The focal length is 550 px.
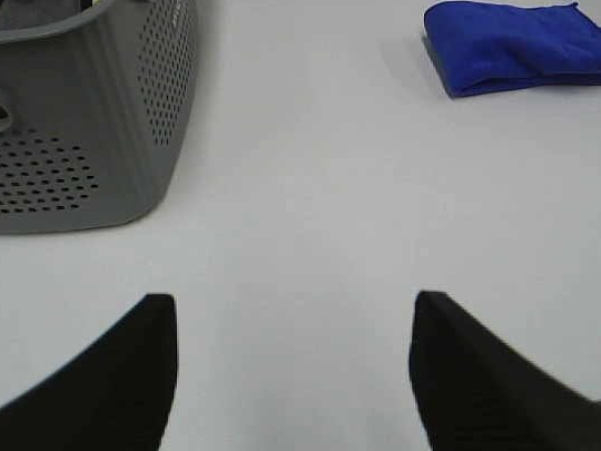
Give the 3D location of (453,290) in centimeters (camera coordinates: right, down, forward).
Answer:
(11.4, 4.8, 41.6)

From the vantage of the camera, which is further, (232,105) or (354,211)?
(232,105)

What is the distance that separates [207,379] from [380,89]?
33.3cm

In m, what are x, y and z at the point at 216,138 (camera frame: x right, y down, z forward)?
(-0.080, -0.082, 0.516)

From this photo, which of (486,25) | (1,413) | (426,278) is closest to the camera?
(1,413)

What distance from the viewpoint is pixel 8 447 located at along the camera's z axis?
6.6 centimetres

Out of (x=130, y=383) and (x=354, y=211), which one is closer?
(x=130, y=383)

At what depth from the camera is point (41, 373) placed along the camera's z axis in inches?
15.04

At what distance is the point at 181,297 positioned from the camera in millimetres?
414

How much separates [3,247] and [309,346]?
0.26m

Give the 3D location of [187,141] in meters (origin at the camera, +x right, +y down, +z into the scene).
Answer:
(-0.107, -0.079, 0.514)

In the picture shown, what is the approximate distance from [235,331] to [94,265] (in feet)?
0.42

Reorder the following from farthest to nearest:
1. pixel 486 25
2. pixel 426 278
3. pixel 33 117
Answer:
1. pixel 486 25
2. pixel 426 278
3. pixel 33 117

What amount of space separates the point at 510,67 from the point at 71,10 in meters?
0.40

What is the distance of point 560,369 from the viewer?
0.38 meters

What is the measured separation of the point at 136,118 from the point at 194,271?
124 mm

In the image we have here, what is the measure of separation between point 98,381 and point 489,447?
0.191 ft

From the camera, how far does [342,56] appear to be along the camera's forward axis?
1.934 ft

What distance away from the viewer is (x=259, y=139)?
0.51m

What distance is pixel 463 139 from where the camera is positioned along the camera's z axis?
510mm

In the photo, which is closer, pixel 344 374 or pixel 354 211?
pixel 344 374

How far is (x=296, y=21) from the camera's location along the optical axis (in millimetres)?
630

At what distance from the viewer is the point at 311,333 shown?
39.6 cm
